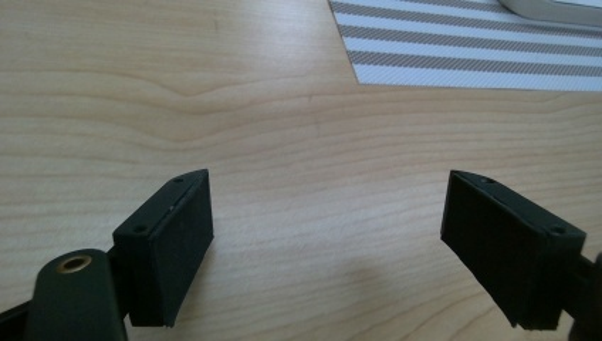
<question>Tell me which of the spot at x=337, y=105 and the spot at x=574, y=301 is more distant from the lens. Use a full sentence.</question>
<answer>Ranking the spot at x=337, y=105 and the spot at x=574, y=301 by depth, the farther comes out as the spot at x=337, y=105.</answer>
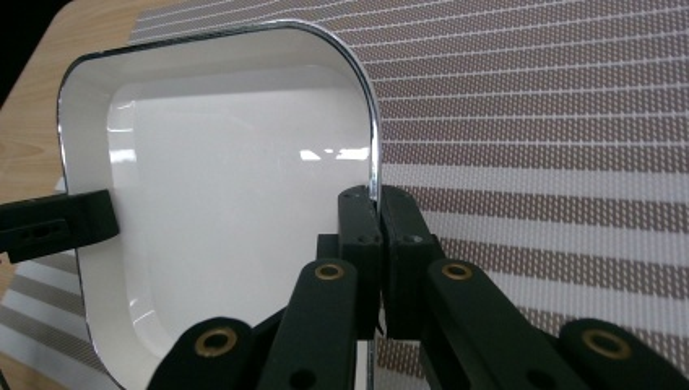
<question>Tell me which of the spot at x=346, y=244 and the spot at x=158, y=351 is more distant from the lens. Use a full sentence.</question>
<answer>Ranking the spot at x=346, y=244 and the spot at x=158, y=351 by depth, the farther comes out as the spot at x=158, y=351.</answer>
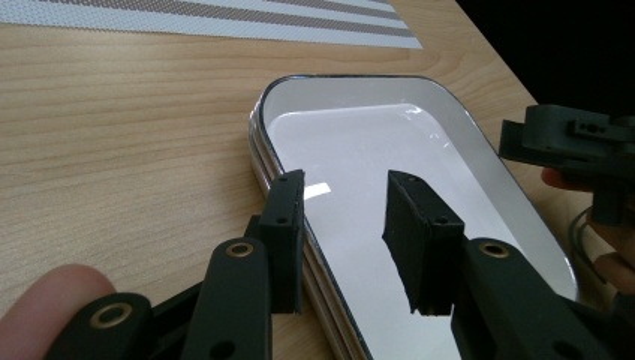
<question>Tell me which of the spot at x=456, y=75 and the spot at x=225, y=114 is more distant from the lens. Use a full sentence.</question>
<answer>Ranking the spot at x=456, y=75 and the spot at x=225, y=114 by depth, the farther comes out as the spot at x=456, y=75.</answer>
